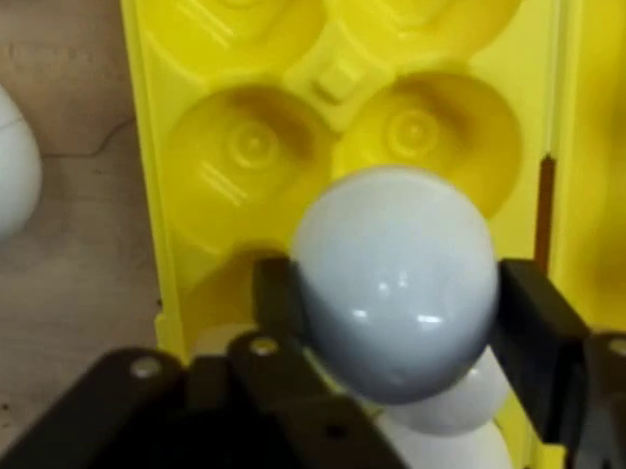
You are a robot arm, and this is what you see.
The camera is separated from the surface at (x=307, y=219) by 17.0 cm.
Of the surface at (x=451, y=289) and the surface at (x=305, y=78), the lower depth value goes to the surface at (x=451, y=289).
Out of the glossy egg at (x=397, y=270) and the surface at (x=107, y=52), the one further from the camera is the surface at (x=107, y=52).
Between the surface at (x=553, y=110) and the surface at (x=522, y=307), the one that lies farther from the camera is the surface at (x=553, y=110).
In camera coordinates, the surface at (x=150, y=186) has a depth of 20.2 cm.
